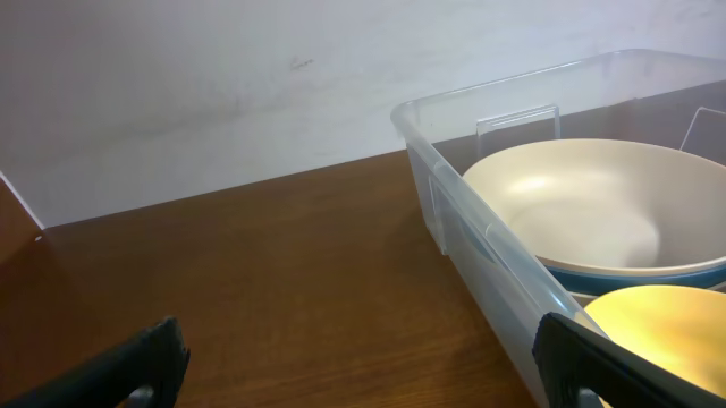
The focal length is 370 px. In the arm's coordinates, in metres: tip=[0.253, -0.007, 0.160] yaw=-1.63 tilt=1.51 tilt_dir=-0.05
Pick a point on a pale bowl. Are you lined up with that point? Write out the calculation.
Pale bowl: at (590, 204)
Where the gripper would land, going straight down: below the image
Offset right in the image ≈ 0.197 m
Offset up in the image ≈ 0.241 m
Image right, in the arm's axes = (cos(yaw), sin(yaw)) = (cos(-1.63), sin(-1.63)) = (-0.059, -0.998)
Image up, in the arm's axes = (-sin(yaw), cos(yaw)) = (0.998, -0.059)
Move = offset right · image right + offset up · image up = 0.197 · (-0.059, -0.998) + 0.241 · (0.998, -0.059) = (0.229, -0.211) m
Goal = tip + move = (0.253, -0.007) + (0.229, -0.211) = (0.482, -0.218) m
Length of the move = √(0.229² + (-0.211)²) = 0.311 m
Lined up (within 0.02 m)? 0.311 ≥ 0.02, so no
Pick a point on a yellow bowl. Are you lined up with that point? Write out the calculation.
Yellow bowl: at (657, 329)
Where the gripper would land, going straight down: below the image
Offset right in the image ≈ 0.150 m
Offset up in the image ≈ 0.082 m
Image right, in the arm's axes = (cos(yaw), sin(yaw)) = (cos(-1.63), sin(-1.63)) = (-0.059, -0.998)
Image up, in the arm's axes = (-sin(yaw), cos(yaw)) = (0.998, -0.059)
Move = offset right · image right + offset up · image up = 0.150 · (-0.059, -0.998) + 0.082 · (0.998, -0.059) = (0.073, -0.155) m
Goal = tip + move = (0.253, -0.007) + (0.073, -0.155) = (0.326, -0.162) m
Length of the move = √(0.073² + (-0.155)²) = 0.171 m
Lined up (within 0.02 m)? 0.171 ≥ 0.02, so no
